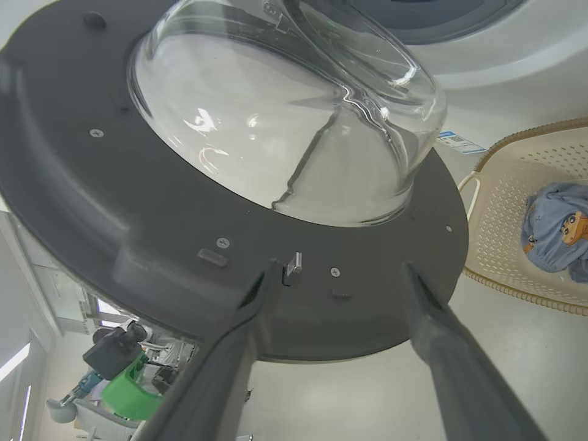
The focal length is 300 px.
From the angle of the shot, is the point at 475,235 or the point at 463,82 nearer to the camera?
the point at 463,82

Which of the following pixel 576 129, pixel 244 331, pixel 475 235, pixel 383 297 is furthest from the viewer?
pixel 475 235

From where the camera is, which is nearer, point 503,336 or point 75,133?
point 75,133

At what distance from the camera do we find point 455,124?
526 millimetres

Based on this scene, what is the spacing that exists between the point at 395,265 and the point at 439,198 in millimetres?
121

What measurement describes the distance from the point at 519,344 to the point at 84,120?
61.8cm

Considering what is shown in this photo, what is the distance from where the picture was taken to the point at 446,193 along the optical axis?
31.7 centimetres

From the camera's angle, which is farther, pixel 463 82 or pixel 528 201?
pixel 528 201

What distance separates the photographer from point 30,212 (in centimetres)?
17.9

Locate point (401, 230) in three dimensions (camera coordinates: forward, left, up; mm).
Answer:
(254, -93, -9)

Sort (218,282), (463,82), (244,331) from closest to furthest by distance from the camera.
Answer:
(244,331) → (218,282) → (463,82)

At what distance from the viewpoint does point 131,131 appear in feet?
0.69

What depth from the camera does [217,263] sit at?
0.18 metres

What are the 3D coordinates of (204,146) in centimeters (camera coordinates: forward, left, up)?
(21.6, 6.0, 5.0)

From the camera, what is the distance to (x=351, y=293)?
0.660ft

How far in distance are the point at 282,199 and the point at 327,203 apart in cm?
3.5

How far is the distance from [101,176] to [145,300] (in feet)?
0.25

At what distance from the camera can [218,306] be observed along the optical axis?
17.6cm

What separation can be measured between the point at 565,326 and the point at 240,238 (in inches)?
19.41

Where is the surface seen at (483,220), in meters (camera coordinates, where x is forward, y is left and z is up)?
(0.475, -0.317, -0.001)

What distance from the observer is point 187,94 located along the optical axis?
21.5 cm

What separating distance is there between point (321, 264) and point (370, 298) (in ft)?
0.13

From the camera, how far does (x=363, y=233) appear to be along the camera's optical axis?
237mm
